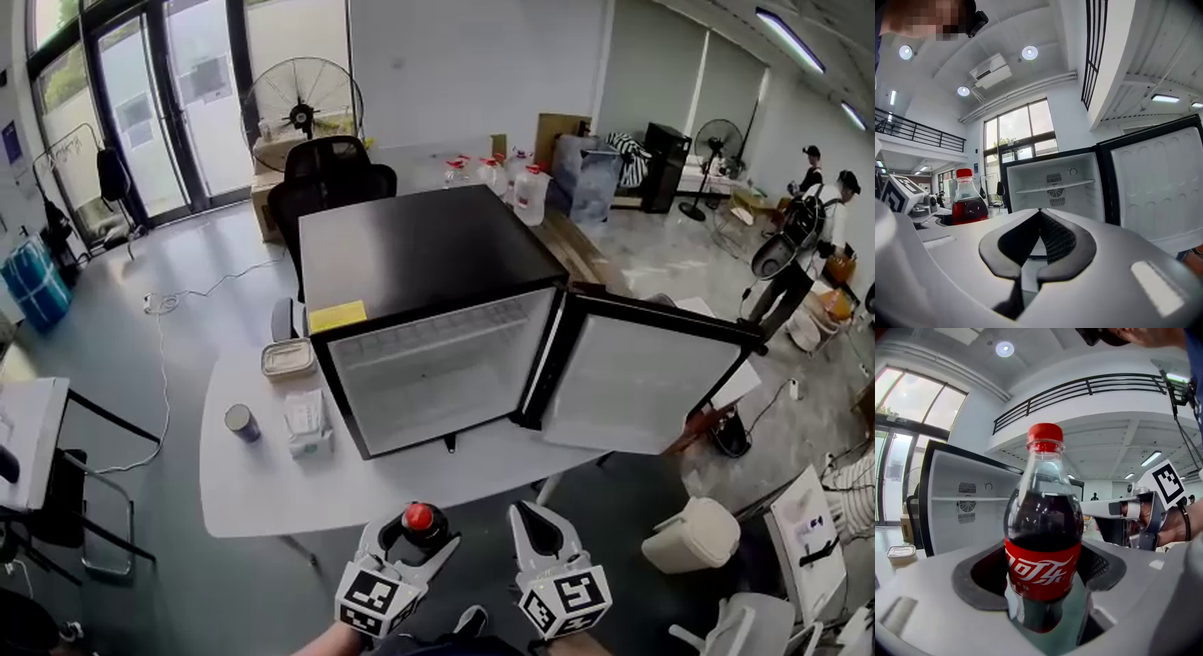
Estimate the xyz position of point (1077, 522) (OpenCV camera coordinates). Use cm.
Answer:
(3.0, 2.4, 7.1)

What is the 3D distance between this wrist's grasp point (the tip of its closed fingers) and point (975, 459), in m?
0.28

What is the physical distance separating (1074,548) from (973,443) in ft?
11.71

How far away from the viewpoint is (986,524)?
49.8 cm

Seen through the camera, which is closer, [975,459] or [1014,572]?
[1014,572]

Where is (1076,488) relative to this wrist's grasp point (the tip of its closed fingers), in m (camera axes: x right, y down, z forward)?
(0.237, -0.076, 0.502)

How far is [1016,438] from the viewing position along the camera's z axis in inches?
81.81

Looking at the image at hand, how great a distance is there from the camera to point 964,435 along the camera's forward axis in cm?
222.6

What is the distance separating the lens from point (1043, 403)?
1.80 metres

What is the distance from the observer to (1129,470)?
130.97 inches

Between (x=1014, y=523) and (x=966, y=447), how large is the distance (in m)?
3.42

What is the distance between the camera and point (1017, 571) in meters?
0.07

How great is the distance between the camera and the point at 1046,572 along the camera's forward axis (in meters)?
0.06

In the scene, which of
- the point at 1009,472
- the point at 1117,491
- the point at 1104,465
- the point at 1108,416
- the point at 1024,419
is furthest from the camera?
the point at 1117,491

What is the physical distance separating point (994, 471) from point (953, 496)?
0.724 ft

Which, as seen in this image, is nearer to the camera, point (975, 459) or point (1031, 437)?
point (1031, 437)

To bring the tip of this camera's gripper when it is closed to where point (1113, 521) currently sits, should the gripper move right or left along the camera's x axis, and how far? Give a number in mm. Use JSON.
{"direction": "right", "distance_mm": 135}

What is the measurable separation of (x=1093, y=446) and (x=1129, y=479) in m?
3.89

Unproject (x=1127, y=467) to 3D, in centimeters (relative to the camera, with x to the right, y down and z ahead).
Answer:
(370.3, -100.5, 311.9)

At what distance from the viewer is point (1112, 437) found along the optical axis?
1777 mm

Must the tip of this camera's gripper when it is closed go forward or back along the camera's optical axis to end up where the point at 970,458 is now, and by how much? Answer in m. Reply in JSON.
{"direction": "forward", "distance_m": 0.124}

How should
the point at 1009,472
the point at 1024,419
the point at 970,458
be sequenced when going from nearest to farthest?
the point at 970,458, the point at 1009,472, the point at 1024,419

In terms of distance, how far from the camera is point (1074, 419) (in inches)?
51.42

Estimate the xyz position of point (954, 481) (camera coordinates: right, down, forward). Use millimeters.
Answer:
(-372, -46, 348)

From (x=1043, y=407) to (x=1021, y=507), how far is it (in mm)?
2598

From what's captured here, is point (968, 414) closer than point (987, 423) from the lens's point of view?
Yes

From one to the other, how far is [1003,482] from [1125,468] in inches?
190.52
